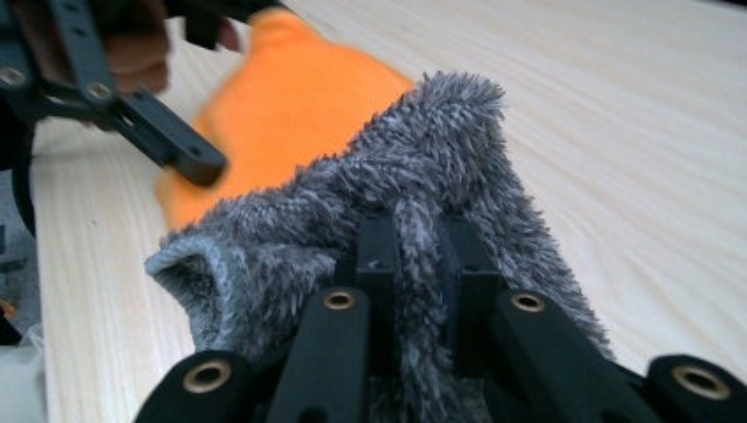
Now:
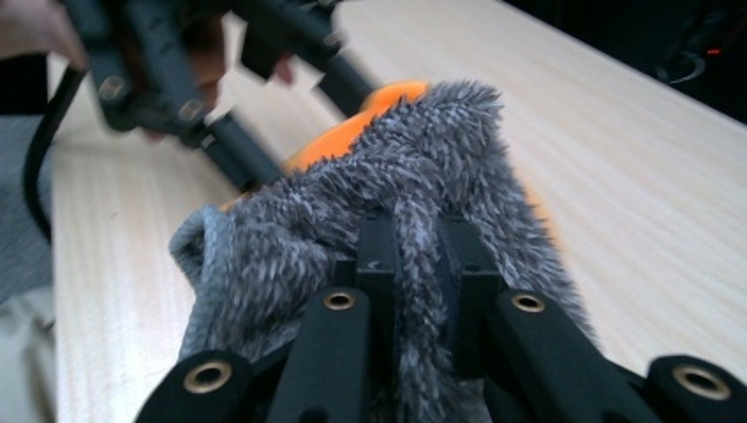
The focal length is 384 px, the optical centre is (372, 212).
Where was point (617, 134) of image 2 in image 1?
[619, 55]
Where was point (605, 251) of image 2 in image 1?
[614, 179]
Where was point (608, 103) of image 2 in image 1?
[607, 24]
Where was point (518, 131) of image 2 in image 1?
[508, 70]
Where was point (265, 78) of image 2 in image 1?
[211, 49]
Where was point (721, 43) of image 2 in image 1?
out of view
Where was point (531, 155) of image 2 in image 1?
[524, 93]
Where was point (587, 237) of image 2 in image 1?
[593, 167]
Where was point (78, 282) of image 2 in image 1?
[63, 291]
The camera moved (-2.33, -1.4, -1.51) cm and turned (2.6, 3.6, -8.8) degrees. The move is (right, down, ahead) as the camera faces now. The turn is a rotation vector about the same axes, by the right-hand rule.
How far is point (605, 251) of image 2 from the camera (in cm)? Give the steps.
In image 1: (614, 179)
Lens distortion: small
Without the rotation = (614, 179) rotated by (-2.6, -3.6, 8.8) degrees = (582, 231)
Parallax in x = 582 - 605 = -23 px
Pixels from centre = 582 - 372 = 210 px
Depth = (focal length * move right - pixels from centre * move ahead) / parallax = (384 * (-2.33) - 210 * (-1.51)) / (-23) = (-894.72 - (-317.1)) / (-23) = -577.62 / (-23) = 25.1 cm
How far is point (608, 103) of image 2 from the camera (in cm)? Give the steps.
In image 1: (607, 24)
Lens distortion: small
Without the rotation = (607, 24) rotated by (-2.6, -3.6, 8.8) degrees = (594, 85)
Parallax in y = 85 - 103 = -18 px
Pixels from centre = 85 - 212 = -127 px
Depth = (focal length * move down - pixels from centre * move ahead) / parallax = (384 * (-1.4) - (-127) * (-1.51)) / (-18) = (-537.6 - 191.77) / (-18) = -729.37 / (-18) = 40.5 cm
